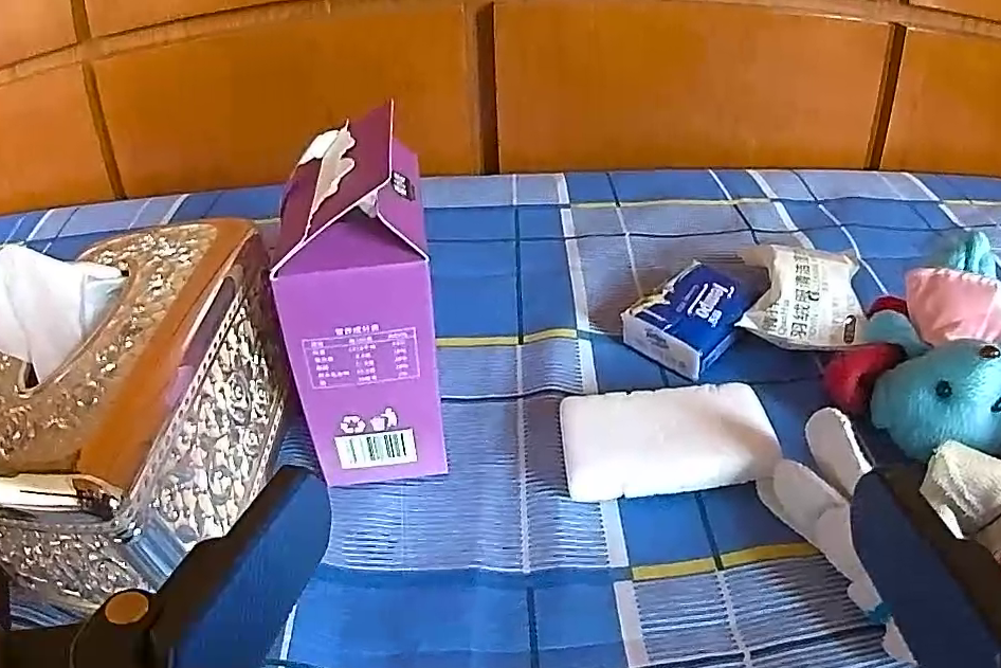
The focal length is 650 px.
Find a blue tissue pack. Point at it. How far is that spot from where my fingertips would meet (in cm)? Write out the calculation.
Where the fingertips would meet: at (596, 457), depth ~ 12.9 cm
Blue tissue pack: at (690, 318), depth ~ 35.8 cm
Forward = object depth - fingertip depth = 35.8 - 12.9 = 22.9 cm
Right of the fingertips ~ 5.4 cm
Down from the fingertips ~ -1.4 cm
Distance = sqrt(forward**2 + right**2 + down**2) = sqrt(22.9**2 + 5.4**2 + (-1.4)**2) = 23.6 cm
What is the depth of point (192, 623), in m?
0.062
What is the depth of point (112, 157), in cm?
50.9
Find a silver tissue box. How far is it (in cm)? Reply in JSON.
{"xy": [119, 397], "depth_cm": 17.1}
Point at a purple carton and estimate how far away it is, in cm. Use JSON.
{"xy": [362, 323], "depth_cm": 23.0}
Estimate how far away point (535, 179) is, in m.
0.543
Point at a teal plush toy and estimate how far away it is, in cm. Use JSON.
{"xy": [949, 386], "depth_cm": 27.2}
